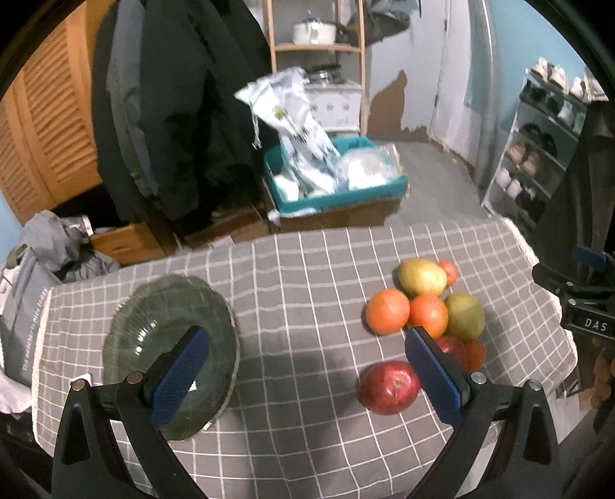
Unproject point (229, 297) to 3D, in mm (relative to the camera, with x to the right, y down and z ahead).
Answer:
(-116, 58, 340)

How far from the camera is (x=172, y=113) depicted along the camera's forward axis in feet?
1.201

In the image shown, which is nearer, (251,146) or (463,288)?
(463,288)

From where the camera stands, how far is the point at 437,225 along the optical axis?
410 mm

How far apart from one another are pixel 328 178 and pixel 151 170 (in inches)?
17.83

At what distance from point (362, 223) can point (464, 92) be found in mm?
1524

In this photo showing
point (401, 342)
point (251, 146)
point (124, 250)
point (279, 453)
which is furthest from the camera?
point (124, 250)

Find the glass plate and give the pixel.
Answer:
(127, 329)

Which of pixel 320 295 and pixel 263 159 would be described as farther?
pixel 263 159

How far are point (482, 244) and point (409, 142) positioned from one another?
153.3 centimetres

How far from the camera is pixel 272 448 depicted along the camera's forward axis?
19.6cm

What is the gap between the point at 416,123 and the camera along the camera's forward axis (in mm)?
1486

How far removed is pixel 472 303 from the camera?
270 mm

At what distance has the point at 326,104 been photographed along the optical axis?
0.631 m

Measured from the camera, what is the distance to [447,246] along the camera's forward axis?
39.5cm

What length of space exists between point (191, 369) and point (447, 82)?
80.31 inches

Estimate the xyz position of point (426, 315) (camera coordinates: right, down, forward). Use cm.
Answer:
(15.3, 7.2, 26.6)

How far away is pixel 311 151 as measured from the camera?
52.7 cm

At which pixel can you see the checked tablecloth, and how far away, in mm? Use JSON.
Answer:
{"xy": [307, 268], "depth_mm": 367}
